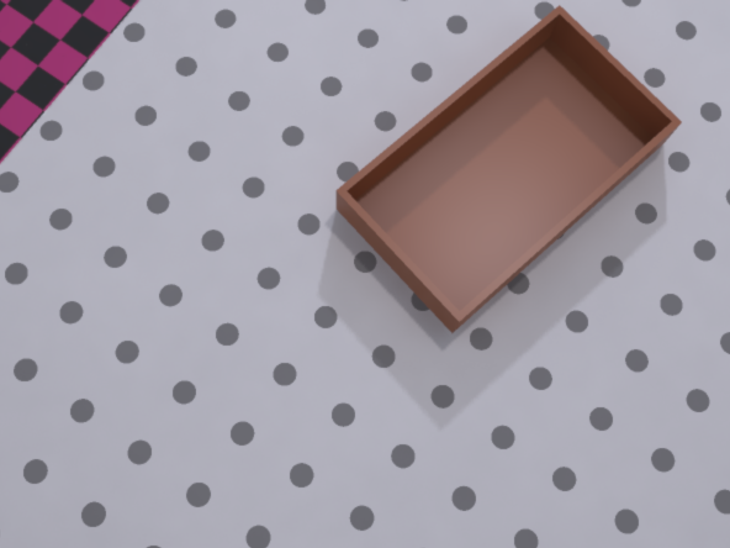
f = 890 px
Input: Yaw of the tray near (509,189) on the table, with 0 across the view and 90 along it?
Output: ~42 degrees
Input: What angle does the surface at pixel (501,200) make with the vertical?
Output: ~90 degrees
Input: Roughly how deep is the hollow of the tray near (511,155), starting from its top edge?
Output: ~2.1 cm
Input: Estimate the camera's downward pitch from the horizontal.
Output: ~74 degrees
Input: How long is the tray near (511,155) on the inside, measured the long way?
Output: ~13.2 cm
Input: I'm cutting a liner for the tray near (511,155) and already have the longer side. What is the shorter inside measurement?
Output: ~7.2 cm
